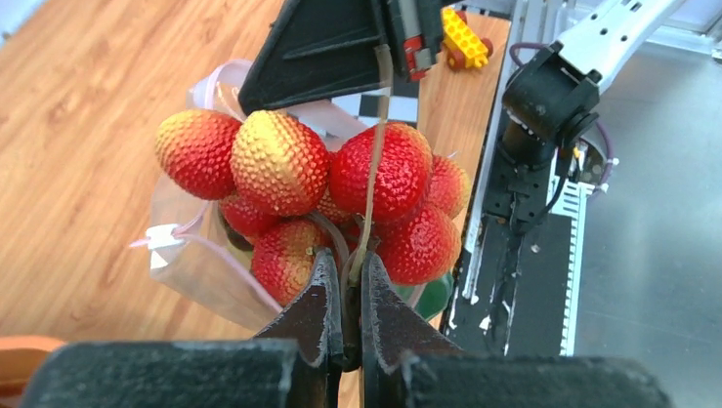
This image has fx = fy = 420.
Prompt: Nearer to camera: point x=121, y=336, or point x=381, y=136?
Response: Point x=381, y=136.

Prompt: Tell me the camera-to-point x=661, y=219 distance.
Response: 50.1 centimeters.

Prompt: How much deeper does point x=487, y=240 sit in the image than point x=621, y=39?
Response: 9.7 centimeters.

